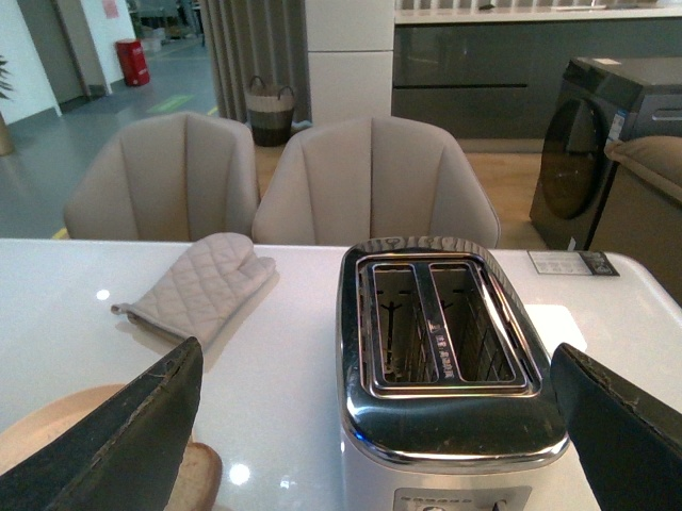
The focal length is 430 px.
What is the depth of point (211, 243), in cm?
74.9
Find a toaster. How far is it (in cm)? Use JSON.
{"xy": [453, 426], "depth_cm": 25.6}
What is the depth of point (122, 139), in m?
0.973
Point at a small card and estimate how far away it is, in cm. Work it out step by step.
Pixel: (550, 261)
Endpoints: (533, 263), (610, 263)
Span in the image = 610 - 533 = 77 px
Physical span ≈ 13.5 cm
Depth = focal length · physical span / span in the image = 430 · 13.5 / 77 = 75.4 cm
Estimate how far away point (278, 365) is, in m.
0.552
